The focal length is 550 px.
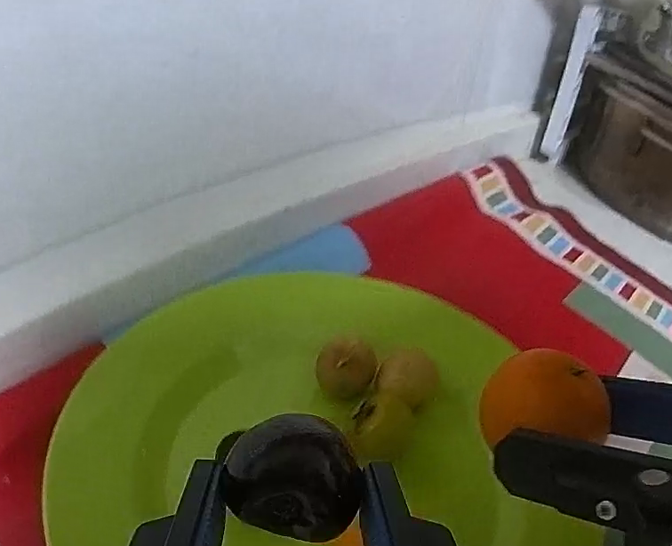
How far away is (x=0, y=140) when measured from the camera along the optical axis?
168 mm

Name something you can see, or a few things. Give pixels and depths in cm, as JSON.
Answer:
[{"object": "dark fruit", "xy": [292, 477], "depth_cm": 10.5}, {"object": "green plate", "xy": [119, 409], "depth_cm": 20.0}]

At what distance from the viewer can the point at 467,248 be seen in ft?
1.15

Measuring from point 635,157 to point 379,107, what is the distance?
9.84 inches

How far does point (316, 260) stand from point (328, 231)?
0.083ft

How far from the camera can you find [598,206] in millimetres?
459

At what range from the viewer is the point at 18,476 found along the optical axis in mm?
178

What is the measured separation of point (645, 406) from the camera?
144 millimetres

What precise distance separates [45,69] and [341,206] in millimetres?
190

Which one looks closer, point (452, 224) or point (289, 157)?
point (289, 157)

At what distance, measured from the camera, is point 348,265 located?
305 mm

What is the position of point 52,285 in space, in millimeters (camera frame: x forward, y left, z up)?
(209, 119, -3)

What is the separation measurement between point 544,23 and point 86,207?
41.8 cm

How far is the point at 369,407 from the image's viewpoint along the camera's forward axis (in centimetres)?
20.6

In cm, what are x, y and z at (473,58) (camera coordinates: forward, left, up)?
(37.8, -10.3, 16.1)

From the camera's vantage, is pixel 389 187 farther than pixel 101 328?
Yes

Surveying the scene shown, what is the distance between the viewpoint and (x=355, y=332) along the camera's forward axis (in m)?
0.26

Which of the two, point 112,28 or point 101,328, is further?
point 101,328
